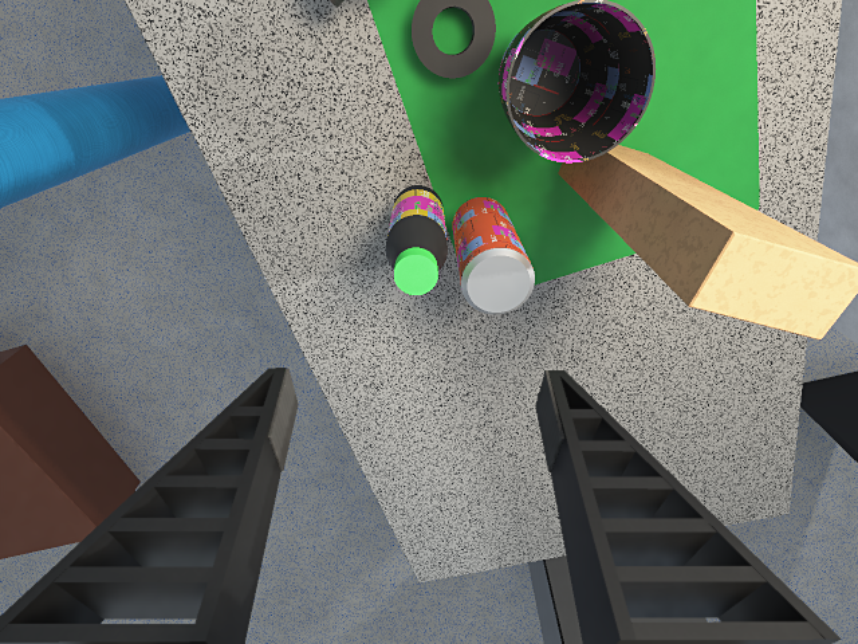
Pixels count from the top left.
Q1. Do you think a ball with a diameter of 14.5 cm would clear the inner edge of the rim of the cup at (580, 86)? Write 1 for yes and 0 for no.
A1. 0

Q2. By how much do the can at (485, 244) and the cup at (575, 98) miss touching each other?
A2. 6.2 cm.

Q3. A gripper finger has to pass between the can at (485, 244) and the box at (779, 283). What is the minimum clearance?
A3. 5.6 cm.

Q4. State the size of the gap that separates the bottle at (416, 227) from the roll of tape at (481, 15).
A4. 9.1 cm.

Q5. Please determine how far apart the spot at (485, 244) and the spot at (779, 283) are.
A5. 17.9 cm.

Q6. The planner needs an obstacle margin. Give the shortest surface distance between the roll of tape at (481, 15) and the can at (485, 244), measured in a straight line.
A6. 10.1 cm.

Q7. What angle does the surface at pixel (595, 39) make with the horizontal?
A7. 82 degrees.

